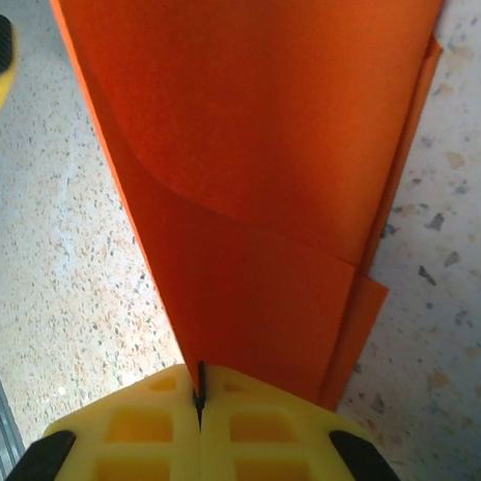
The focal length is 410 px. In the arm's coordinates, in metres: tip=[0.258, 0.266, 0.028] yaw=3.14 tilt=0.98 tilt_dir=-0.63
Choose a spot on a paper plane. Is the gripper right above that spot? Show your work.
Paper plane: pixel (277, 139)
Where the gripper would land: (265, 369)
Offset right in the picture ~ 0.012 m
Offset up in the picture ~ 0.057 m
Picture right, in the arm's axes = (cos(yaw), sin(yaw)) = (cos(3.14), sin(3.14)) = (-1.000, 0.002)
Picture up, in the arm's axes = (-sin(yaw), cos(yaw)) = (-0.002, -1.000)
Move = offset right * picture right + offset up * picture up = 0.012 * (-1.000, 0.002) + 0.057 * (-0.002, -1.000) = (-0.012, -0.057) m
New position = tip + move = (0.258, 0.266) + (-0.012, -0.057) = (0.246, 0.209) m
Length of the move = sqrt((-0.012)**2 + (-0.057)**2) = 0.058 m
Lined up (within 0.02 m)? 0.058 >= 0.02, so no
